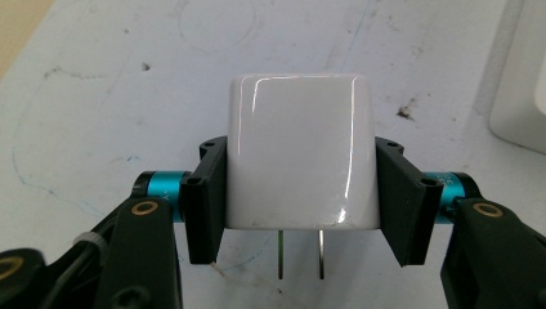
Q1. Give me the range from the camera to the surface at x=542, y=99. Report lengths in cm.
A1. 11.4cm

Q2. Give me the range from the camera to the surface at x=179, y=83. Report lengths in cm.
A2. 17.0cm

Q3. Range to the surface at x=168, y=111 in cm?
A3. 16.6cm

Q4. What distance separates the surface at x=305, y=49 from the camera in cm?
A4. 16.6cm

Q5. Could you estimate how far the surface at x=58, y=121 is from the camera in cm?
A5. 17.3cm

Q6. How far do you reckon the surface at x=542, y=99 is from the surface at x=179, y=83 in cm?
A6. 17.8cm

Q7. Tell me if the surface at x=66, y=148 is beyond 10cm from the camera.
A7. yep

